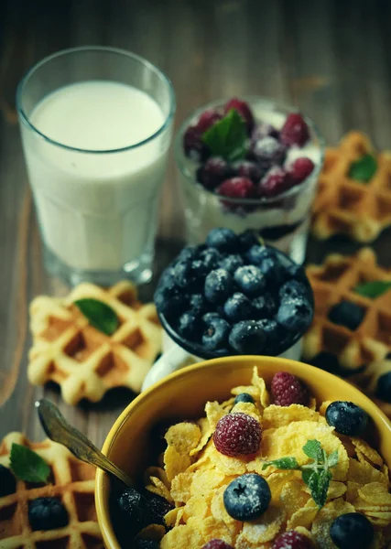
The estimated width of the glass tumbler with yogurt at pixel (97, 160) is 7 cm.
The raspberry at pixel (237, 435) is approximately 2 cm in width.
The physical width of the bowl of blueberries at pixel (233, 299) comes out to 7 cm.
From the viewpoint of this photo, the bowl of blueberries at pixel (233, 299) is 51 cm away.
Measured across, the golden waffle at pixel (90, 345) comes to 7 cm.
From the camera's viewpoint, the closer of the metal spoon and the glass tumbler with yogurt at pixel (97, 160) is the metal spoon.
